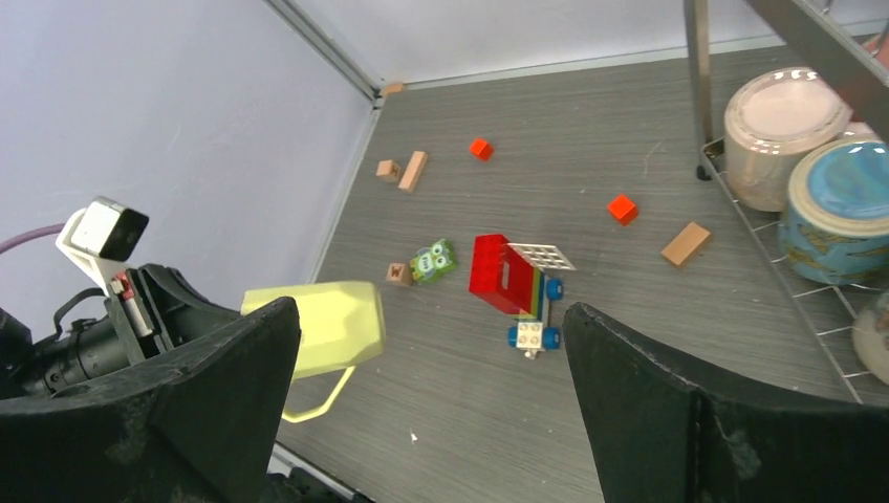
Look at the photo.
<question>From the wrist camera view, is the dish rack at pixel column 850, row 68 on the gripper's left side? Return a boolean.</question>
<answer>false</answer>
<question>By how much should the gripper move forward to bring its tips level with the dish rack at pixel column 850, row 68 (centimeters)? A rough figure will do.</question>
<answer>9 cm</answer>
